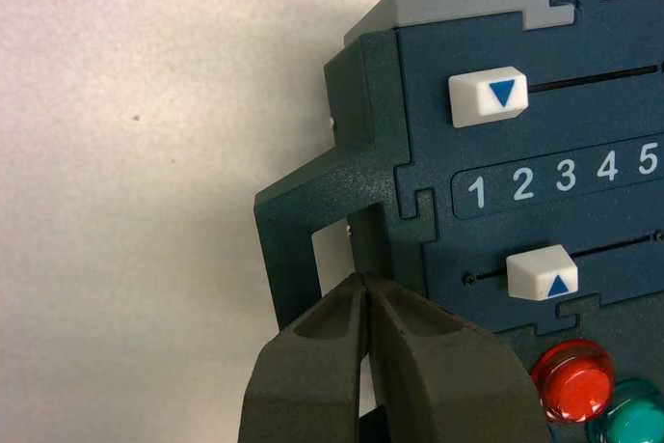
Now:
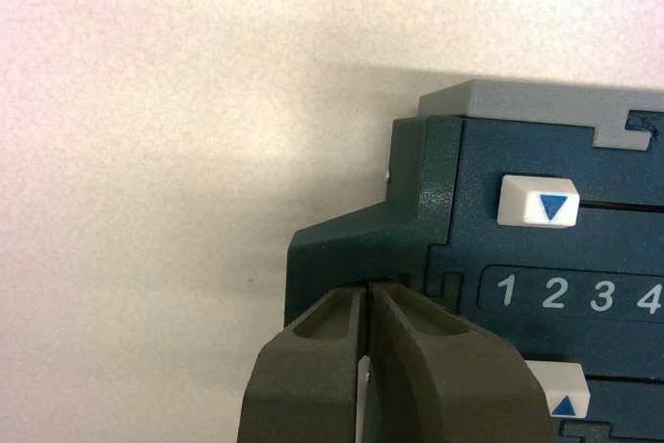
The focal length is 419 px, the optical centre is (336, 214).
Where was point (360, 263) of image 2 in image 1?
moved
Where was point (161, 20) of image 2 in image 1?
out of view
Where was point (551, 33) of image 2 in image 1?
out of view
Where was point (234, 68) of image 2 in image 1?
out of view
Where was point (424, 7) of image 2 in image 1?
out of view
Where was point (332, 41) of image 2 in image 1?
out of view
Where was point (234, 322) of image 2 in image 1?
[95, 171]
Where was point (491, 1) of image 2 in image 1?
out of view
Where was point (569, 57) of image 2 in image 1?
out of view
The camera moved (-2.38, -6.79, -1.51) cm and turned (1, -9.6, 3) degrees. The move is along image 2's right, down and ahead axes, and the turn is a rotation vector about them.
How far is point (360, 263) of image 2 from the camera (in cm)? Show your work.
Match in image 1: it moved, so can't triangulate
Estimated depth ≈ 12.7 cm
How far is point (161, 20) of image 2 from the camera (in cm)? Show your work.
Match in image 1: out of view, so can't triangulate
Estimated depth ≈ 18.4 cm
